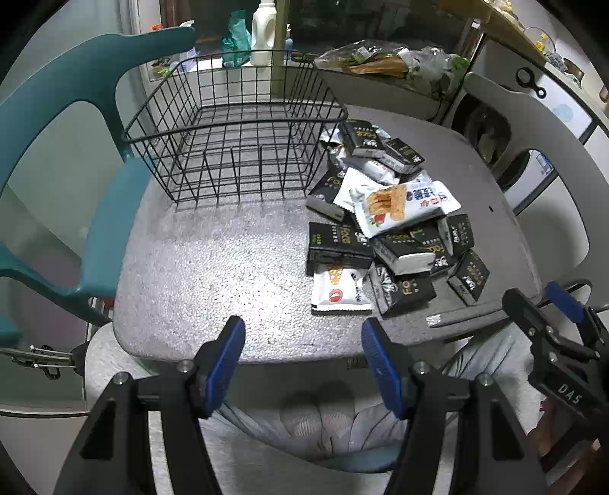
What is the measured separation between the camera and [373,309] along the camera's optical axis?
210mm

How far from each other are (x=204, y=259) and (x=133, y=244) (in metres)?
0.10

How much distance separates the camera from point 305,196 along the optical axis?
0.27 meters

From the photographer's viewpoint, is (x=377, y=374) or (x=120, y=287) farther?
(x=120, y=287)

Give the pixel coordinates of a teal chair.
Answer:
[77,74]

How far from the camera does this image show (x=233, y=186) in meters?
0.27

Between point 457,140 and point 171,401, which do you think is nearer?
point 171,401

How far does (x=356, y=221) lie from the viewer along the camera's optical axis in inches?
9.51

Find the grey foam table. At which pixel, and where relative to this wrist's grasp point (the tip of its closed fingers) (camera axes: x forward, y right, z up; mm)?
(213, 266), offset (90, -89, 27)

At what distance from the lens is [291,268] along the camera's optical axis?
0.23 meters

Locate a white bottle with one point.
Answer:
(263,30)

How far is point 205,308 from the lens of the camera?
19.9cm

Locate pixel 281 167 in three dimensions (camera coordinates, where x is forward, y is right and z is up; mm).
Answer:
(287, -28, 119)

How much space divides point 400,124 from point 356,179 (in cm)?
25.1

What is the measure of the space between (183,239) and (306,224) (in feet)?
0.45

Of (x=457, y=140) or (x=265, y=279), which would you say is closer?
(x=265, y=279)

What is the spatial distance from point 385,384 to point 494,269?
0.30 metres

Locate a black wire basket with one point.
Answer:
(236, 126)

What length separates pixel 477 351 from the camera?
0.27 m

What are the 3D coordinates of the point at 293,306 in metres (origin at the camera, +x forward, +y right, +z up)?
(0.210, -0.009, -0.043)

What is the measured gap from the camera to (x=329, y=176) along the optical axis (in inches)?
10.51
